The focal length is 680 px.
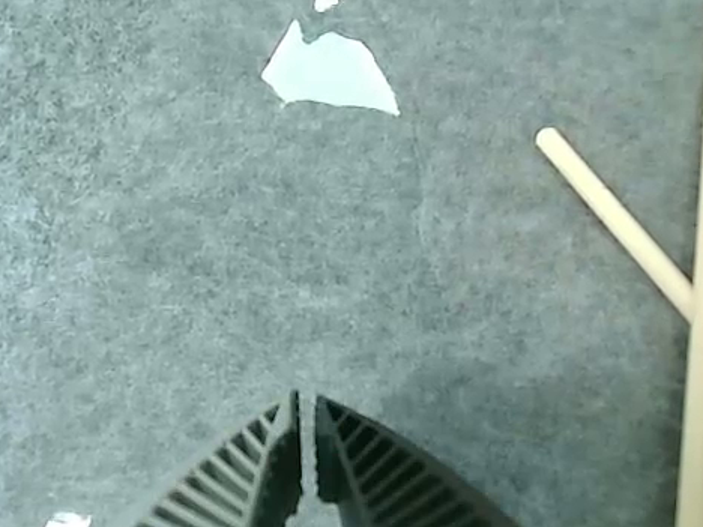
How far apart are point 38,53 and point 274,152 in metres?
0.087

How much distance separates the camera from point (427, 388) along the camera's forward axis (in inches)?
6.16

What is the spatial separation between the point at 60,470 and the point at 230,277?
65 mm

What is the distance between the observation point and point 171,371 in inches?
6.77

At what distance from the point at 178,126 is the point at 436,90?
7.2 centimetres

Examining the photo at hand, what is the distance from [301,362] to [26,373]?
0.077 m

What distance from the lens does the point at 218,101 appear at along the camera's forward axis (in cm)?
19.3

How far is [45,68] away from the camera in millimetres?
210

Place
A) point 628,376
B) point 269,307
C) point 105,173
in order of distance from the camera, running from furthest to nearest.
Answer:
point 105,173
point 269,307
point 628,376

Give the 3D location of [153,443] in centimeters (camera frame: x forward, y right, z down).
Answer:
(16.8, -4.9, 4.5)

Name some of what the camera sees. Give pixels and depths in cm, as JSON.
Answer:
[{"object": "paper scrap", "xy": [329, 71], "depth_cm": 18.7}]

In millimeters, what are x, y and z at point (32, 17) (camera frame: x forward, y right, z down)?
(217, -99, -76)

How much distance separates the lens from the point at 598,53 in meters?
0.172

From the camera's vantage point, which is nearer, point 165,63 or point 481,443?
point 481,443

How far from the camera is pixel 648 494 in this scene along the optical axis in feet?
0.459

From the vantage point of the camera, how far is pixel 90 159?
0.197 meters

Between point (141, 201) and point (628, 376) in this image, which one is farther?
point (141, 201)

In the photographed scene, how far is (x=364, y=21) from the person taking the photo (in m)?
0.189
